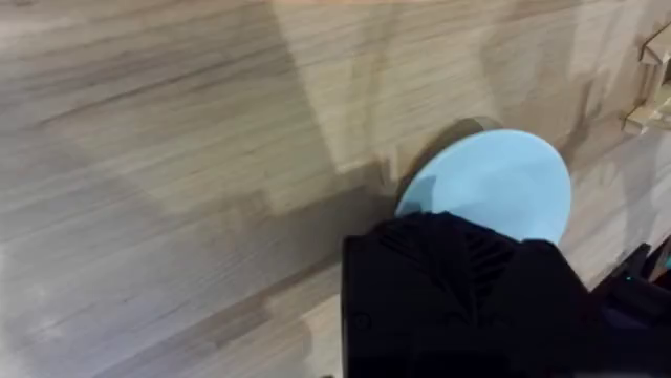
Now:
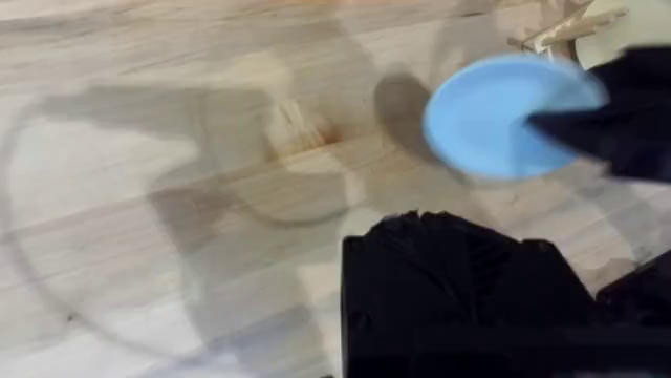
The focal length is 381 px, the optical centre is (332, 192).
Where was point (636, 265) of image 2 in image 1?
[614, 266]
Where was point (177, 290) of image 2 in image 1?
out of view
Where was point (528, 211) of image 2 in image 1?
[571, 241]
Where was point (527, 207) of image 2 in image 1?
[572, 237]
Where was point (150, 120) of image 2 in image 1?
[131, 222]
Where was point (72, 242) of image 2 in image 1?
out of view
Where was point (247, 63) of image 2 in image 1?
[336, 82]
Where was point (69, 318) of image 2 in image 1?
out of view
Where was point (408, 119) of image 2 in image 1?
hidden
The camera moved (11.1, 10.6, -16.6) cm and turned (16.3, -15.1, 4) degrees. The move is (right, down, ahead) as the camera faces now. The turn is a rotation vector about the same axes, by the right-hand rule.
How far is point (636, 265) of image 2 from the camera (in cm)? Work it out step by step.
Same point in image 1: (614, 266)
Lens distortion: small
Corrected for the turn = (614, 266) rotated by (-16.3, 15.1, -4) degrees = (878, 401)
Parallax in x = 878 - 636 = 242 px
Pixels from centre = 878 - 332 = 546 px
Depth = (focal length · move right - pixels from centre · move ahead) / parallax = (381 · 11.1 - 546 · (-16.6)) / 242 = (4229.1 - (-9063.6)) / 242 = 13292.7 / 242 = 54.9 cm
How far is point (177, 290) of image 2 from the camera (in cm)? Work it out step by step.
Same point in image 1: out of view, so can't triangulate
Depth by eye ≈ 31.8 cm
